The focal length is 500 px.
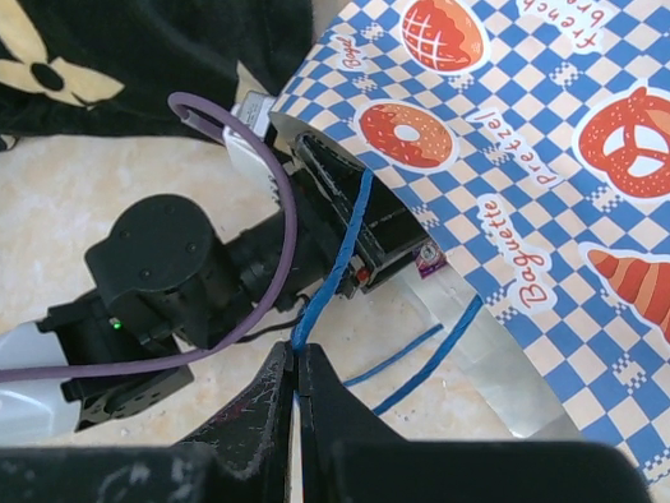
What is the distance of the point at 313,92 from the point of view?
26.4cm

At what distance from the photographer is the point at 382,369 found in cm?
39.3

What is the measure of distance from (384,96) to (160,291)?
15.3 centimetres

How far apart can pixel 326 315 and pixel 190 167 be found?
8.08 inches

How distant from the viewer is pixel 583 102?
10.03 inches

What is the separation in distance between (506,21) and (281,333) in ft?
0.914

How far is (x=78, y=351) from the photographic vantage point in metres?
0.295

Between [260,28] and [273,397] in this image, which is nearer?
[273,397]

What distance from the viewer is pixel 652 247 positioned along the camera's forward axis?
0.227m

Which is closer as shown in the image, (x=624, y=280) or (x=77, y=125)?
(x=624, y=280)

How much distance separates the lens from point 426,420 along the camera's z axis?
0.375 meters

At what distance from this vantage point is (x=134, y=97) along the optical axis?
1.473ft

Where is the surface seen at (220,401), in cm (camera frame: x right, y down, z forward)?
(-9.9, 13.0, 42.2)

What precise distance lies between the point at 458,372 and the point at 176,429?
0.807ft

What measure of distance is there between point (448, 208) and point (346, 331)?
206 mm

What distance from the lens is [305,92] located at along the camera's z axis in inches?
10.46

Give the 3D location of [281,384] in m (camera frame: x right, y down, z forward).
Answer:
(-0.011, 0.028, 0.102)

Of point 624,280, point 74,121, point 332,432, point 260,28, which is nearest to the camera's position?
point 332,432

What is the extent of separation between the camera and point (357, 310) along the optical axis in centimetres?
41.0

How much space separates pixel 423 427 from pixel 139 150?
1.264 ft

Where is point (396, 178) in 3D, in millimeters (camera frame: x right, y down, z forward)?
(27, -33, 230)

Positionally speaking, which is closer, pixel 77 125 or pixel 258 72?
pixel 258 72

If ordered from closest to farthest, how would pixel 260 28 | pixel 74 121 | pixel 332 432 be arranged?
pixel 332 432 < pixel 260 28 < pixel 74 121
